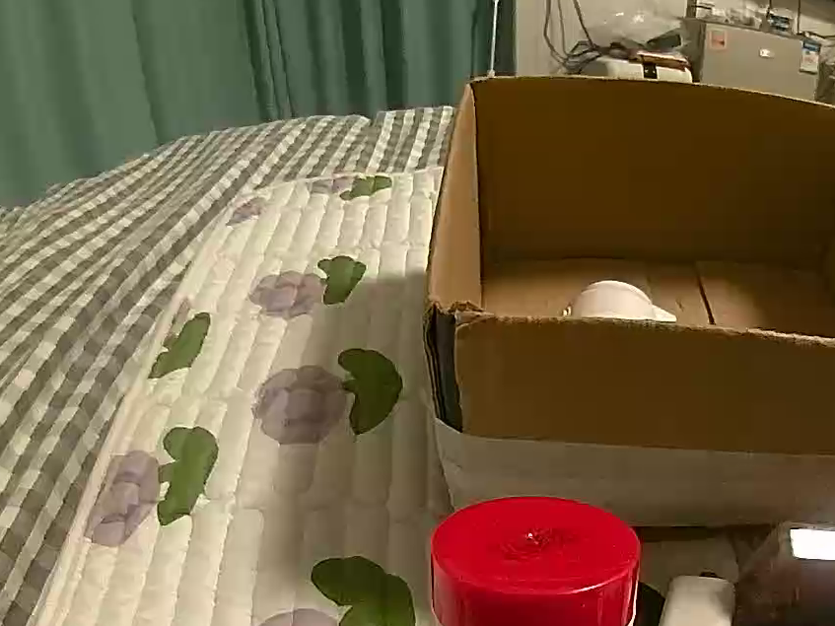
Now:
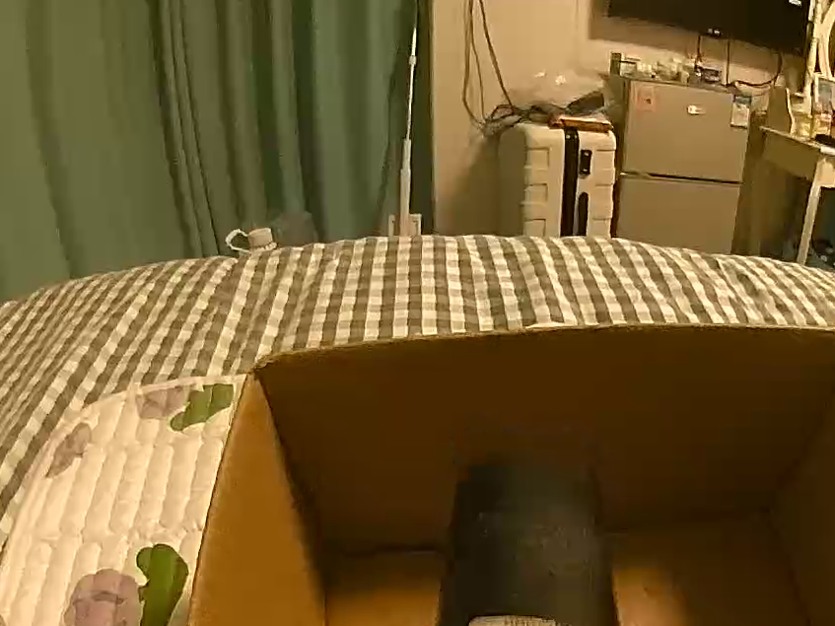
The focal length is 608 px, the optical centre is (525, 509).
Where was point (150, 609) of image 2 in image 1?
[332, 289]
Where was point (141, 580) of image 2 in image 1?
[323, 275]
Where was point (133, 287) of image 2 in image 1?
[284, 128]
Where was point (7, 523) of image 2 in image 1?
[190, 252]
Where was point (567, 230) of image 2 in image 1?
hidden
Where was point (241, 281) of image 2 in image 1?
[383, 125]
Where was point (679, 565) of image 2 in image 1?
[752, 286]
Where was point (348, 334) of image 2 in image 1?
hidden
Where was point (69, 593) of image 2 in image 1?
[253, 285]
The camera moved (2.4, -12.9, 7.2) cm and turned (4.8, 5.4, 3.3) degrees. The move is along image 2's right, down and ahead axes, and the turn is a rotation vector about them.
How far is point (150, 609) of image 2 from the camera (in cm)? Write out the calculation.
In image 1: (332, 289)
Lens distortion: too large to triangulate
Depth by eye ≈ 22.4 cm
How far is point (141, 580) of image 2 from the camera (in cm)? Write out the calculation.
In image 1: (323, 275)
Lens distortion: too large to triangulate
Depth by eye ≈ 23.3 cm
